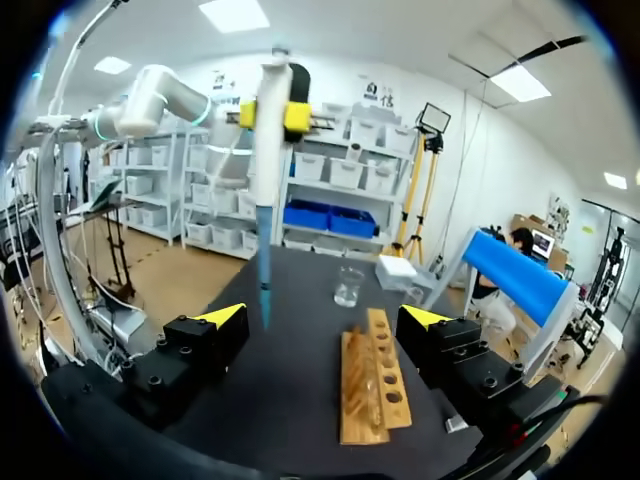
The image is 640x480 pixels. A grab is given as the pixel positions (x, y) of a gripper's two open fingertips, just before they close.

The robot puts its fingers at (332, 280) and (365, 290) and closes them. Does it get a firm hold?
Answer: Yes

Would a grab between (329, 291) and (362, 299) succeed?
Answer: No

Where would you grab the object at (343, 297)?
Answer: [[333, 281], [365, 288]]

